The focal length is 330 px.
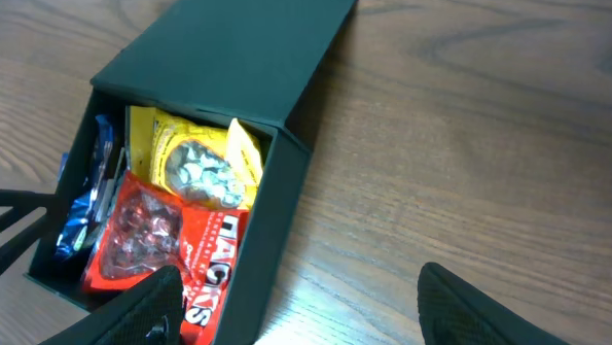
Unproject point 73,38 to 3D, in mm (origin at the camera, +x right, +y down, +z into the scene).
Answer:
(-315, -181, 435)

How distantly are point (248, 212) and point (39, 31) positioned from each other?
45.9 centimetres

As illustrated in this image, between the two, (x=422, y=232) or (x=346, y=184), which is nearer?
(x=422, y=232)

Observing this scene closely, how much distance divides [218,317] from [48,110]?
15.00 inches

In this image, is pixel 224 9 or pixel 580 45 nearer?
pixel 580 45

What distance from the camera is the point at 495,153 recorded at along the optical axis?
0.269 meters

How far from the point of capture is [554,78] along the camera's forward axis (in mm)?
265

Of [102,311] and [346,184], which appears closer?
[102,311]

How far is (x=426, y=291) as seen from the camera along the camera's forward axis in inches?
3.57

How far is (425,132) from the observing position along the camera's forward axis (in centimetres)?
28.6

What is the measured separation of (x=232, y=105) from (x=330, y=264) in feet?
0.513

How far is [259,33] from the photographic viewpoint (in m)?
0.312

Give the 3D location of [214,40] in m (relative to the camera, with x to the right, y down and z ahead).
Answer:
(-0.088, -0.127, 0.317)

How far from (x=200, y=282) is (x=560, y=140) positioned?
0.292 meters

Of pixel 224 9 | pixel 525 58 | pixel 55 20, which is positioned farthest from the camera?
pixel 55 20

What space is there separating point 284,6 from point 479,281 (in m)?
0.303

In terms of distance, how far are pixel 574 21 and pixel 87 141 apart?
16.70 inches

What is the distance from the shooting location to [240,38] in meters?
0.311

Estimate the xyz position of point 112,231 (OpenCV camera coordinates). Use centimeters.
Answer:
(-16.7, 5.1, 28.2)

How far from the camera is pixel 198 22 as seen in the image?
343 mm

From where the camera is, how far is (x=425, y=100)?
0.954ft

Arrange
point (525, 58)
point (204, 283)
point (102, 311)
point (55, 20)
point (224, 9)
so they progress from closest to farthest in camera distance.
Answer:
point (102, 311)
point (204, 283)
point (525, 58)
point (224, 9)
point (55, 20)

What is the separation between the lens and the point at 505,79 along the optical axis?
0.903 ft
